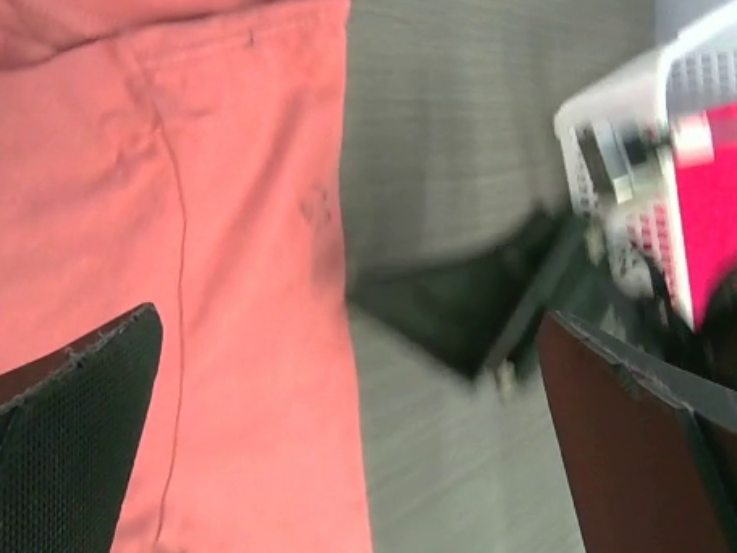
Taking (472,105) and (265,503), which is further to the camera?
(472,105)

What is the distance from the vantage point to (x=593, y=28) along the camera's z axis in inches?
22.44

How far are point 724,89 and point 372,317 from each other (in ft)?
1.640

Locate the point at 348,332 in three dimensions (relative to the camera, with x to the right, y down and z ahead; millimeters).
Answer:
(-12, 33, 382)

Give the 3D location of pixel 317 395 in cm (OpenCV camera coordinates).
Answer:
(-2.9, 6.8, 36.8)

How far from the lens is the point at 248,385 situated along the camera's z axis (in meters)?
0.334

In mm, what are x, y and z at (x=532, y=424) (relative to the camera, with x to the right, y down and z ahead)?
(138, 124, 541)

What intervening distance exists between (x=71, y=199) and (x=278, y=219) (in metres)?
0.108

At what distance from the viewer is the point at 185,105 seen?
0.964 feet

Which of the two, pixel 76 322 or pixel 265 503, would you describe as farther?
pixel 265 503

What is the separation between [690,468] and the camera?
0.083m

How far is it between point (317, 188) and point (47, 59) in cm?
15.1

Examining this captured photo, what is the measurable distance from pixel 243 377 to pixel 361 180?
0.134 m

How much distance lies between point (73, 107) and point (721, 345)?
302mm

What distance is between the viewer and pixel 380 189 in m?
0.391

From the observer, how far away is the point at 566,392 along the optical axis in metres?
0.129

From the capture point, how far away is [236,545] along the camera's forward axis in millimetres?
338

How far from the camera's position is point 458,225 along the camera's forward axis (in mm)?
448

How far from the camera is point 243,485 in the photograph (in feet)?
1.105

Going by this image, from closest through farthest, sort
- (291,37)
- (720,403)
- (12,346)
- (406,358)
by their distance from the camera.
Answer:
(720,403) < (12,346) < (291,37) < (406,358)

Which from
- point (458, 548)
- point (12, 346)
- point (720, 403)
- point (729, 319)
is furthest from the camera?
point (458, 548)

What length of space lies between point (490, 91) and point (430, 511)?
305 mm

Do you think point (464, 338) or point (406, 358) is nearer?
point (464, 338)
